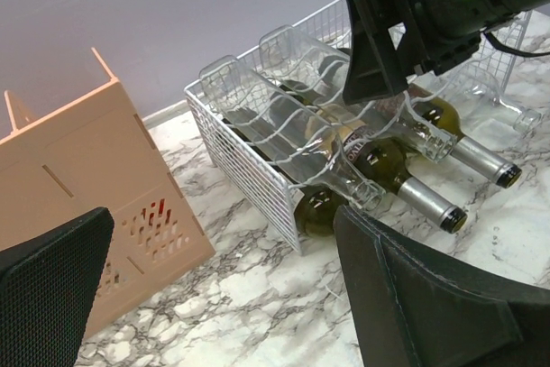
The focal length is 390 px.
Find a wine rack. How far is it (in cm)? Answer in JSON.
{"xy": [262, 185], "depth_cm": 41.8}
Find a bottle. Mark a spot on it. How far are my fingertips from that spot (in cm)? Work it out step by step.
Where the fingertips would meet: at (222, 214), depth ~ 14.9 cm
Bottle: at (374, 155), depth ~ 45.0 cm
Ahead = object depth - fingertip depth = 45.0 - 14.9 = 30.1 cm
Right of the fingertips ~ 16.1 cm
Down from the fingertips ~ -3.0 cm
Straight-line distance = sqrt(ahead**2 + right**2 + down**2) = sqrt(30.1**2 + 16.1**2 + (-3.0)**2) = 34.3 cm
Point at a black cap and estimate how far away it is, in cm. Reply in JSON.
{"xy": [453, 221], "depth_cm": 39.7}
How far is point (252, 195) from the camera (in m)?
0.48
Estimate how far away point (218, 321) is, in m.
0.44
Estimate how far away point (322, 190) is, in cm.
41.8
